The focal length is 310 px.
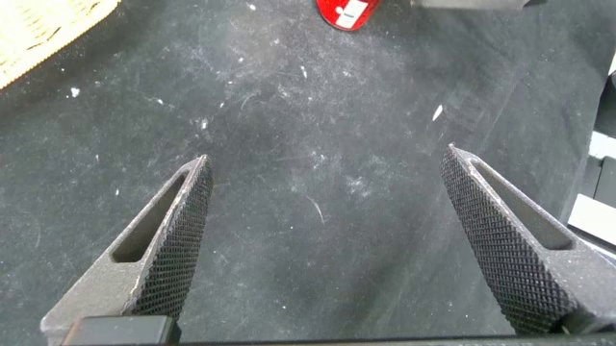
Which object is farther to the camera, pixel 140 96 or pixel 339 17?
pixel 339 17

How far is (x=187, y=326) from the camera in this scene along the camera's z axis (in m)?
0.207

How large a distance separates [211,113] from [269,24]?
105 millimetres

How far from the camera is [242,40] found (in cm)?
27.2

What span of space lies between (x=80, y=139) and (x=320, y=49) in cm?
21.3

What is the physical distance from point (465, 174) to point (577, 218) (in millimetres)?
391

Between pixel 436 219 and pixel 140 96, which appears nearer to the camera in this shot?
pixel 140 96

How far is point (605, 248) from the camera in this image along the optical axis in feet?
1.232

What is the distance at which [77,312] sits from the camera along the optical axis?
0.064 m

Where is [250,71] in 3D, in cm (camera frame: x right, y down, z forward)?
(-4.4, -8.7, 26.8)

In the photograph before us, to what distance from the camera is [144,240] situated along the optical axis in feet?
0.269

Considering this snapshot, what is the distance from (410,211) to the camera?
28.4 centimetres

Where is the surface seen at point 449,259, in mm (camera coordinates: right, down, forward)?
(135, 81, 284)

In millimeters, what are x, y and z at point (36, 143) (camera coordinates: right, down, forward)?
(-178, -19, 206)

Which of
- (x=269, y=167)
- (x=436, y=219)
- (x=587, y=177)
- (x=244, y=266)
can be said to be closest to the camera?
(x=244, y=266)

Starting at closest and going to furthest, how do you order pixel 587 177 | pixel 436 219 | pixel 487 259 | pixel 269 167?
pixel 487 259 < pixel 269 167 < pixel 436 219 < pixel 587 177

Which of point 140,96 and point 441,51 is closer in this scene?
point 140,96

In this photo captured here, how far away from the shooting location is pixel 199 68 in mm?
254

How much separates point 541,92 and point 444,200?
8.62 inches

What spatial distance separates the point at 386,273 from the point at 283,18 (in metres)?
0.248

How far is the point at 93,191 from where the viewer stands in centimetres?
21.0

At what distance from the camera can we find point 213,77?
0.840 feet

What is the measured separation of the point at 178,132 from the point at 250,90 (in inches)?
2.71
